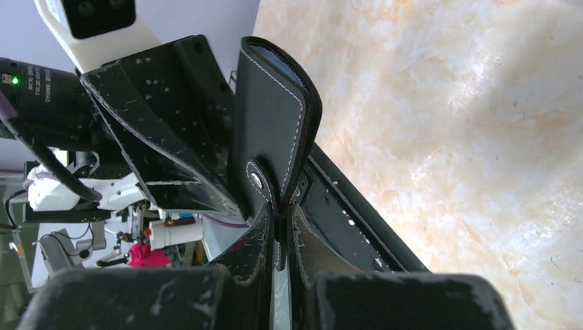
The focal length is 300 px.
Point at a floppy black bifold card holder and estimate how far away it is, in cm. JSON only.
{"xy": [278, 103], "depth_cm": 12.0}
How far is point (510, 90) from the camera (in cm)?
24.2
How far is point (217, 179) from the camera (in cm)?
17.4
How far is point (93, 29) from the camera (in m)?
0.182
